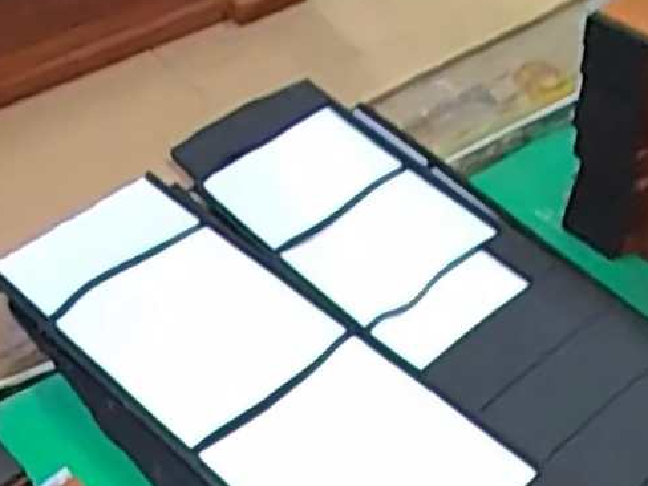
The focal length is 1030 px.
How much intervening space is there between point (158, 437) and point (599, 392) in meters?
0.179

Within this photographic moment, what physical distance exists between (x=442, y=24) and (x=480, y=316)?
25.7 centimetres

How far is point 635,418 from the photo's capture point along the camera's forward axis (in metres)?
0.420

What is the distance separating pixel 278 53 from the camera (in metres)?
0.641

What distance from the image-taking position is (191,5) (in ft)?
2.141

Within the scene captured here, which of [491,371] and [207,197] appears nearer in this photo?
[491,371]

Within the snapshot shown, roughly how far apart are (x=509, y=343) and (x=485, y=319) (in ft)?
0.056

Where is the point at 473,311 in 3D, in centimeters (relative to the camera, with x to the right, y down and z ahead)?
(6.7, 3.0, 46.7)

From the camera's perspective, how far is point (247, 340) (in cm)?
46.6

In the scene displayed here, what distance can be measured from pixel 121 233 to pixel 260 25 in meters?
0.220

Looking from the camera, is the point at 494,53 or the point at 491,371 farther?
the point at 494,53

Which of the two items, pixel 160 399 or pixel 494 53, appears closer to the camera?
pixel 160 399

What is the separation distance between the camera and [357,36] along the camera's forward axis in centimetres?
66.2

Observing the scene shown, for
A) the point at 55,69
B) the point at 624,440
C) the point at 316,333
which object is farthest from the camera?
the point at 55,69

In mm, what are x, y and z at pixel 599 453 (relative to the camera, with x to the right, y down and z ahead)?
(106, 81, 408)

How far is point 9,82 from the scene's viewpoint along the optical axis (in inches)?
23.53

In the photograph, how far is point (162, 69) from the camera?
62.9 centimetres

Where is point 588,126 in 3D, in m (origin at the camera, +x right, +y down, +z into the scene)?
(0.122, -0.054, 0.480)

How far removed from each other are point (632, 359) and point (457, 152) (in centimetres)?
16.9

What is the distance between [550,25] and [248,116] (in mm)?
216

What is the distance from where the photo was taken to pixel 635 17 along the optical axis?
1.429 feet

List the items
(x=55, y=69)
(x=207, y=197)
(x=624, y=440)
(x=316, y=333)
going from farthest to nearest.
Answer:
(x=55, y=69) > (x=207, y=197) > (x=316, y=333) > (x=624, y=440)

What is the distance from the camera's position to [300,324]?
18.23 inches
